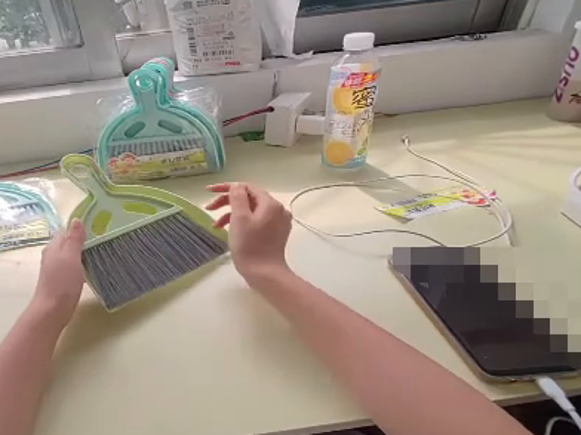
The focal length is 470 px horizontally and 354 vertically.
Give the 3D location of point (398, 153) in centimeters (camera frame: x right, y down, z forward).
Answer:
(14.6, -12.3, 74.1)

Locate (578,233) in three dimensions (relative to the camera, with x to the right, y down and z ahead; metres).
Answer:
(0.275, 0.020, 0.566)

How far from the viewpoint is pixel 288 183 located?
0.65 metres

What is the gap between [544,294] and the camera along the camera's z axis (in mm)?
495

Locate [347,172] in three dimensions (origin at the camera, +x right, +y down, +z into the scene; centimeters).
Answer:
(7.2, -8.2, 68.5)

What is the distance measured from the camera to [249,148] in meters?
0.75

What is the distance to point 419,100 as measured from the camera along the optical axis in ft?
2.95

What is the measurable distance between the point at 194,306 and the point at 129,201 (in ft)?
0.50

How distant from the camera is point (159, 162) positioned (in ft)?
2.07

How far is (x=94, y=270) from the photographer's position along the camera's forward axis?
0.40 metres

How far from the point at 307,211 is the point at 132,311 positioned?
10.66 inches

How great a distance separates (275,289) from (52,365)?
189mm

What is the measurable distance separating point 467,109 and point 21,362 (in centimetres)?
90.3

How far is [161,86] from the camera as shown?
58.1cm

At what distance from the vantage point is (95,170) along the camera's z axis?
459 mm

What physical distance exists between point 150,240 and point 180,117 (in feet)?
0.85

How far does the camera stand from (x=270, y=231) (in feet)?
1.35
